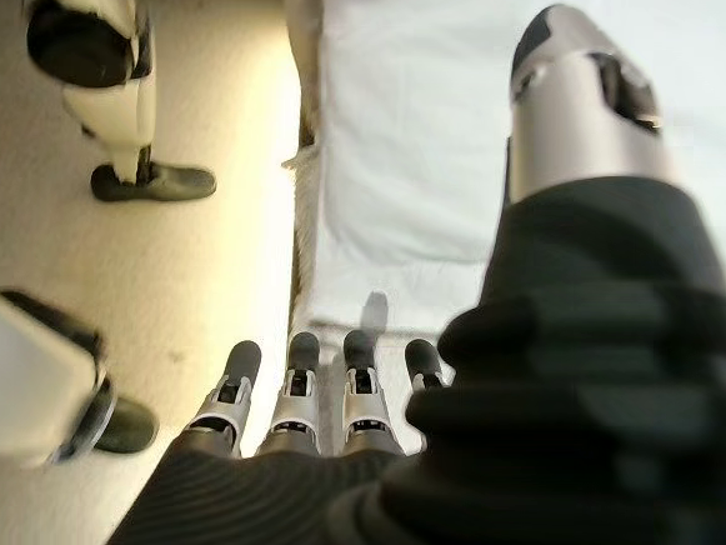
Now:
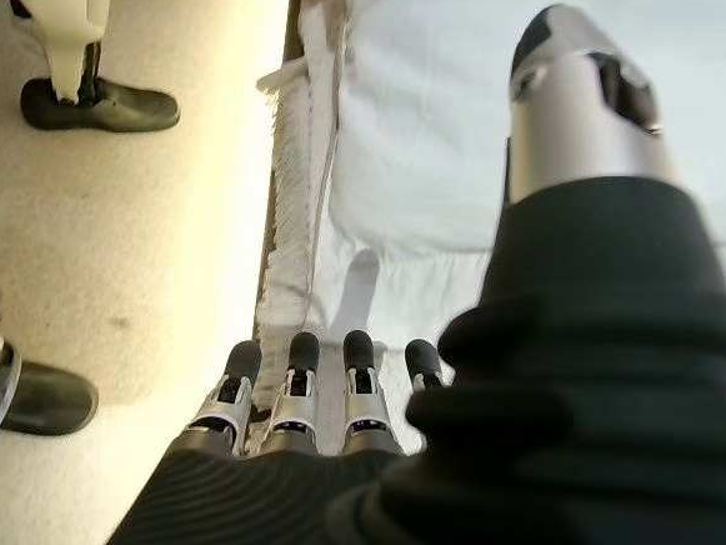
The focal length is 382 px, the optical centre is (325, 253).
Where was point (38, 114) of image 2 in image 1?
[103, 190]
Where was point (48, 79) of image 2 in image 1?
[111, 167]
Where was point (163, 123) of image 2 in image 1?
[203, 192]
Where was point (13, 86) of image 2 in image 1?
[83, 171]
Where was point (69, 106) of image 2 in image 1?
[129, 186]
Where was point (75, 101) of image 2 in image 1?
[134, 182]
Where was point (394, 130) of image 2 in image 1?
[376, 202]
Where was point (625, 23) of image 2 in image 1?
hidden
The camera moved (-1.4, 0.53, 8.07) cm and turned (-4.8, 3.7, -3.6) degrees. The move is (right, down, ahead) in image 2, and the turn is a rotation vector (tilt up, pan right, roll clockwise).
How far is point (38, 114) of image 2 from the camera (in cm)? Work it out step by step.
In image 1: (103, 190)
Lens distortion: small
Without the rotation = (103, 190) rotated by (4.8, -3.7, 3.6) degrees = (70, 138)
Parallax in x = 70 - 38 = 32 px
Pixels from centre = 70 - 325 = -255 px
Depth = (focal length * move right - pixels from centre * move ahead) / parallax = (382 * (-1.4) - (-255) * 8.07) / 32 = (-534.8 - (-2057.85)) / 32 = 1523.05 / 32 = 47.6 cm
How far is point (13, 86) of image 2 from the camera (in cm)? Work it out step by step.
In image 1: (83, 171)
Lens distortion: small
Without the rotation = (83, 171) rotated by (4.8, -3.7, 3.6) degrees = (48, 115)
Parallax in x = 48 - 13 = 35 px
Pixels from centre = 48 - 325 = -277 px
Depth = (focal length * move right - pixels from centre * move ahead) / parallax = (382 * (-1.4) - (-277) * 8.07) / 35 = (-534.8 - (-2235.39)) / 35 = 1700.59 / 35 = 48.6 cm
